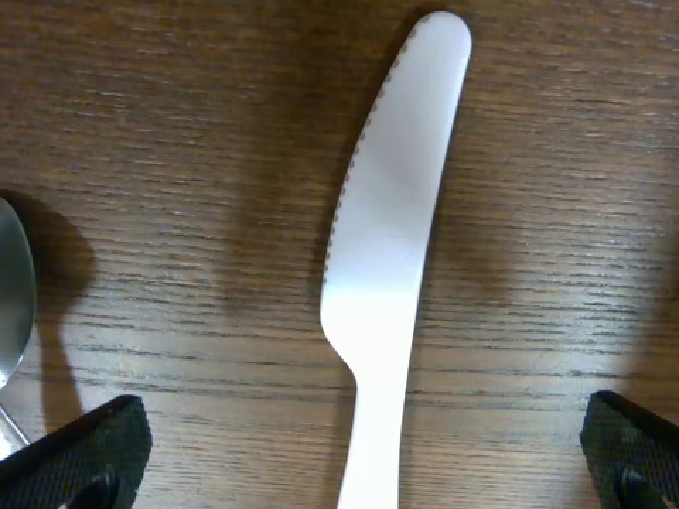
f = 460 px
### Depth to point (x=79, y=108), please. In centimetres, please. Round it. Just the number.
10

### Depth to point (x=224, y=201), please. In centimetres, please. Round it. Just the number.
10

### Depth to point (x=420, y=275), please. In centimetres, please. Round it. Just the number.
10

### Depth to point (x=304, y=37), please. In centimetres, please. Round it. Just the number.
9

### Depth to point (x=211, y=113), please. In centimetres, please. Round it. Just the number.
9

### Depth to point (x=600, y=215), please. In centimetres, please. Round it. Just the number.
10

